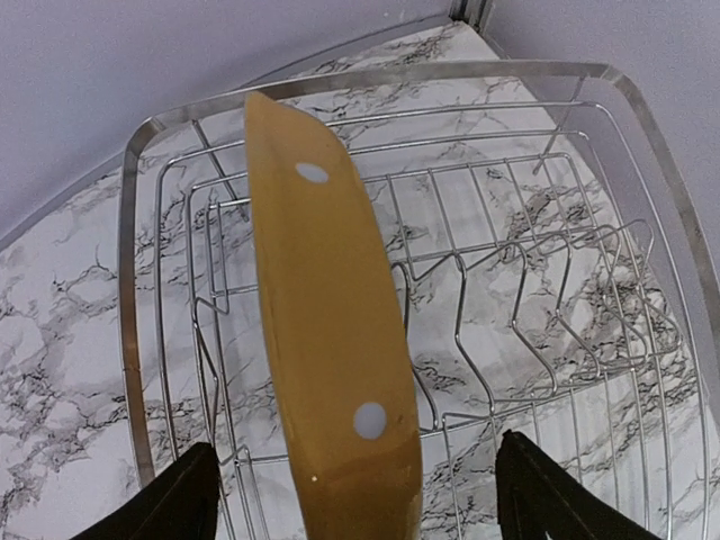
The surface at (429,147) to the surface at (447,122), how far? I get 32 millimetres.
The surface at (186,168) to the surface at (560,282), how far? I get 312 millimetres.
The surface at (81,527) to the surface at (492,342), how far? I get 364 millimetres.
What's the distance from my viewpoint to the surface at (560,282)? I'd say 265 millimetres.
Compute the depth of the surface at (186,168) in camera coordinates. Its depth is about 297 millimetres.
